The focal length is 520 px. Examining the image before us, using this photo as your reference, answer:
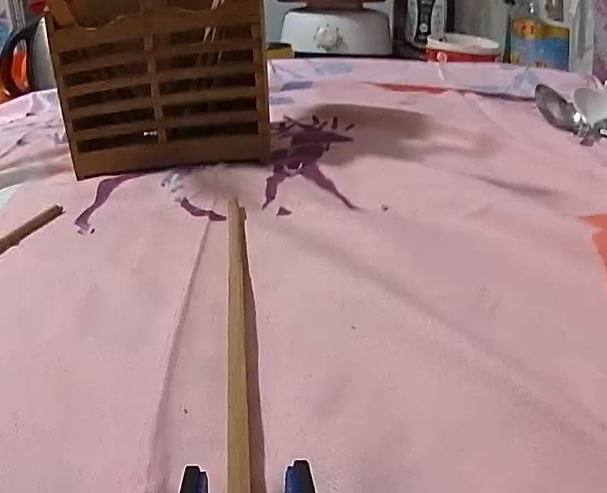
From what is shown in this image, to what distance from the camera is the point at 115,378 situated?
15.8 centimetres

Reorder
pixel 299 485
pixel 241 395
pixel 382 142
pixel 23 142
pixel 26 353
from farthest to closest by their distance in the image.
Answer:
pixel 23 142, pixel 382 142, pixel 26 353, pixel 241 395, pixel 299 485

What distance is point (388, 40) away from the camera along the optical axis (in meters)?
0.98

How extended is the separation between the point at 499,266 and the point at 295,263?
0.09 meters

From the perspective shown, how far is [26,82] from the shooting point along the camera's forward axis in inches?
41.26

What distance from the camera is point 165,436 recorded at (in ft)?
0.44

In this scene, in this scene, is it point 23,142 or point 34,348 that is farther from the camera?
point 23,142

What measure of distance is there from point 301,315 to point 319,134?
246mm

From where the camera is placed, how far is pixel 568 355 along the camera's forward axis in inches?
6.40

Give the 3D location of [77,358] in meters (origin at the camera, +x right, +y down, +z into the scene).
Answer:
(-0.081, 0.038, 0.168)

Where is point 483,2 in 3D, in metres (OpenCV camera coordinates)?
(0.355, -0.489, 0.888)

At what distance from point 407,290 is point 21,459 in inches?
5.91

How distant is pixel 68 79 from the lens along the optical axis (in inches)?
12.68

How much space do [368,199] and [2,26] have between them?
257.8cm

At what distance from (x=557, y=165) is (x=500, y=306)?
206 millimetres

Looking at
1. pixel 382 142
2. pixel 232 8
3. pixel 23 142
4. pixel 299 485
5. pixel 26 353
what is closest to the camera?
pixel 299 485

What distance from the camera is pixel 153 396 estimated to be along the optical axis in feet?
0.49

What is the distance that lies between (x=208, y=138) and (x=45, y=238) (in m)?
0.13

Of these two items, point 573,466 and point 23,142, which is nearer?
point 573,466

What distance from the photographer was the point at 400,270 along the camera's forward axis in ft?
0.70

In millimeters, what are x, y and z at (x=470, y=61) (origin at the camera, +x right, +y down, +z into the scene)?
(256, -290, 728)

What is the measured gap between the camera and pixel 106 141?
0.34 m
